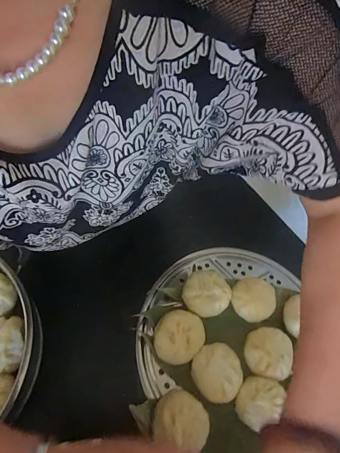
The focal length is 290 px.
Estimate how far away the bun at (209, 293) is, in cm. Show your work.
Opposite edges: (181, 293), (231, 293)
True span ≈ 8.0 cm
Span in the image = 231 − 181 = 50 px
Depth = focal length × true span / span in the image = 290 × 8.0 / 50 = 46.4 cm
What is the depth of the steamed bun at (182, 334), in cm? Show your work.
Opposite edges: (179, 309), (179, 365)
True span ≈ 8.3 cm
Span in the image = 365 − 309 = 56 px
Depth = focal length × true span / span in the image = 290 × 8.3 / 56 = 43.0 cm
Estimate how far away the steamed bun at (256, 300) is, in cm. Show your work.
Opposite edges: (253, 277), (253, 323)
True span ≈ 7.4 cm
Span in the image = 323 − 277 = 46 px
Depth = focal length × true span / span in the image = 290 × 7.4 / 46 = 46.7 cm
